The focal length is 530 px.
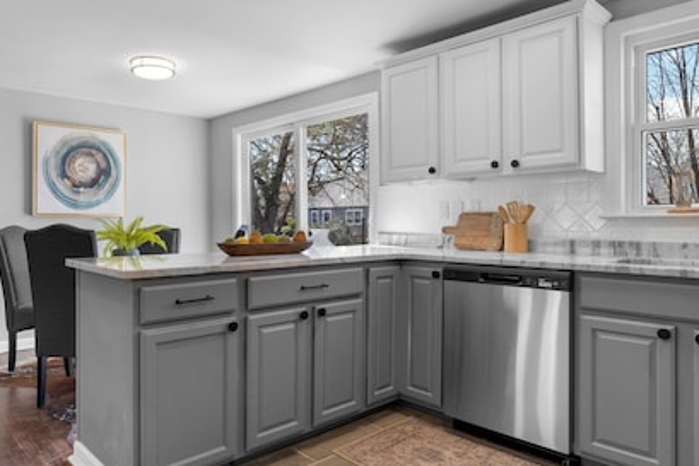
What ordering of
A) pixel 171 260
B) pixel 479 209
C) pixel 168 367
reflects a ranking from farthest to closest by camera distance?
pixel 479 209 → pixel 171 260 → pixel 168 367

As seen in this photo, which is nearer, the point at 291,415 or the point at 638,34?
the point at 291,415

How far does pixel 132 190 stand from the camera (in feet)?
17.0

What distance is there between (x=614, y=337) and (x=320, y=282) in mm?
1270

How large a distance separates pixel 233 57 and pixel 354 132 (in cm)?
120

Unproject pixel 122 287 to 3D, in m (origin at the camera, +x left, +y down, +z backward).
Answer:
(0.86, 0.21, -1.92)

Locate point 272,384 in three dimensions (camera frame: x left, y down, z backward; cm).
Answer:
(35, 68, -234)

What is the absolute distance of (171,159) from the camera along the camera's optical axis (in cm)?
554

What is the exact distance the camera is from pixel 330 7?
119 inches

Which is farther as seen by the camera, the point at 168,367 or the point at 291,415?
the point at 291,415

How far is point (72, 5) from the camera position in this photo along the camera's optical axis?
2.85 m

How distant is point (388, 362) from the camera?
2.98 metres

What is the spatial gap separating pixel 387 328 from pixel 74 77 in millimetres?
3227

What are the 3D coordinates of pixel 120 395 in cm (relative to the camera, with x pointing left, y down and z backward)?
(88, 62, -194)

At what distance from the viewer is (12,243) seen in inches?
138

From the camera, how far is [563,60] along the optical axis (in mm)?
2870

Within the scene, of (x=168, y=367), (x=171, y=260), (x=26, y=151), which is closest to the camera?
(x=168, y=367)

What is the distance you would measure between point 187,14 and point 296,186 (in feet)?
7.01

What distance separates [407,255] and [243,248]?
0.92 meters

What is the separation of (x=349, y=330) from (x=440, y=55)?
1.77 metres

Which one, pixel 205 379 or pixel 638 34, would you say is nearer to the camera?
pixel 205 379

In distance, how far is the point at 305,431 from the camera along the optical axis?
250 centimetres

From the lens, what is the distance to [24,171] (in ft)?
14.6
